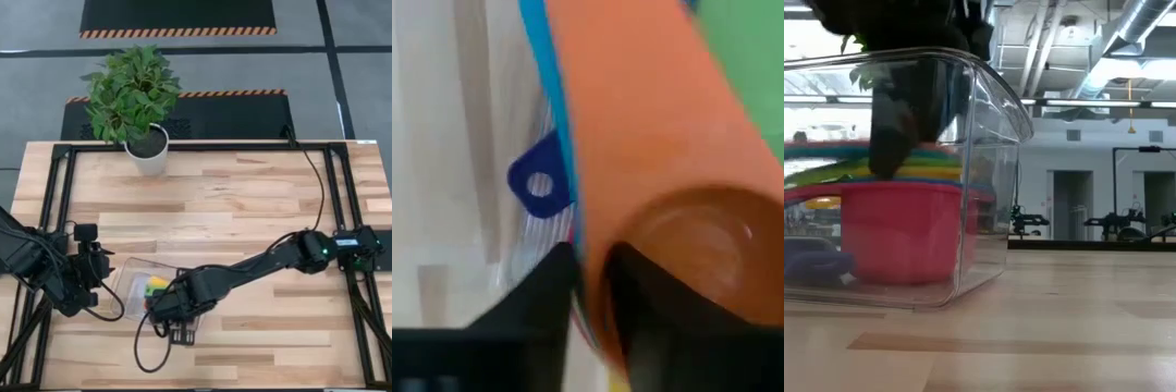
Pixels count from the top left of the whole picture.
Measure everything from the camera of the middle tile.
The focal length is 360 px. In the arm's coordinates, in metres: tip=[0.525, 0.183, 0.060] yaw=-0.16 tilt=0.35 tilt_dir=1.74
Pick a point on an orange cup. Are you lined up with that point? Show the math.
Orange cup: at (695, 245)
Going straight down, the gripper lands at: (590, 258)
Gap right in the image: about 0.033 m
Gap up in the image: about 0.003 m
Image right, in the arm's axes = (cos(yaw), sin(yaw)) = (cos(-0.16), sin(-0.16)) = (0.987, -0.159)
Image up, in the arm's axes = (-sin(yaw), cos(yaw)) = (0.159, 0.987)
Move = gap right * image right + gap up * image up = 0.033 * (0.987, -0.159) + 0.003 * (0.159, 0.987) = (0.033, -0.002) m
New position = tip + move = (0.525, 0.183) + (0.033, -0.002) = (0.558, 0.181) m
Distance to move = sqrt(0.033^2 + (-0.002)^2) = 0.033 m
Lined up (within 0.02 m)? 0.033 >= 0.02, so no
